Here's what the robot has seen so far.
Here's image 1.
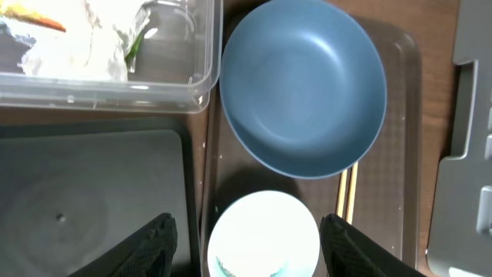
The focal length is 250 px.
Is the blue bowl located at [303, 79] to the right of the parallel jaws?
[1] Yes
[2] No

1

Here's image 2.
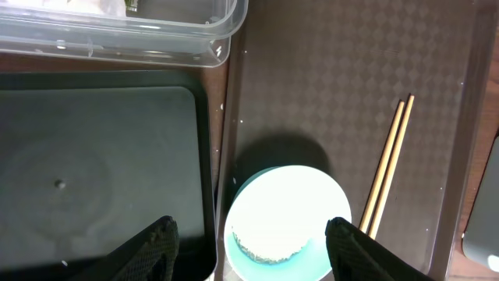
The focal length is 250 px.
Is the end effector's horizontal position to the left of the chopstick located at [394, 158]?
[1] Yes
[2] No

1

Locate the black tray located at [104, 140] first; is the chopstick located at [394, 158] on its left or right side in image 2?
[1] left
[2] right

2

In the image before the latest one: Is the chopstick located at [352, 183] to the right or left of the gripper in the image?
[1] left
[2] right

2

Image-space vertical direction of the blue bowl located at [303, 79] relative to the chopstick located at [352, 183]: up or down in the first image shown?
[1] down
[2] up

2

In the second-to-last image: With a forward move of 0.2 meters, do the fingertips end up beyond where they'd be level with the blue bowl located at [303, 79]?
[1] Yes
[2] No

2

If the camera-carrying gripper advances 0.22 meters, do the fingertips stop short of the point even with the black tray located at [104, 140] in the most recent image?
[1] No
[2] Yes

1

